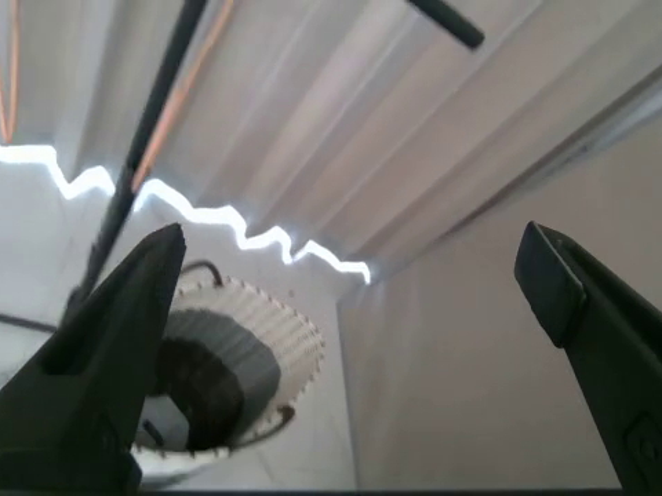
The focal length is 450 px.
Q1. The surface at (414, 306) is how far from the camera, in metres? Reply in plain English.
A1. Looking through the camera, the surface at (414, 306) is about 1.463m away.

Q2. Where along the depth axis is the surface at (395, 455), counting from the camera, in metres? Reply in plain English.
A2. From where the picture was taken, the surface at (395, 455) is about 1.291m away.

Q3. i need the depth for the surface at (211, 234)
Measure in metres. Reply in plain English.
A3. The surface at (211, 234) sits 1.559m from the camera.

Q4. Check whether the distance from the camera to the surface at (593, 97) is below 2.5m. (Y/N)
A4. Y

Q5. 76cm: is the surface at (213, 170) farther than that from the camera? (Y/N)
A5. Y

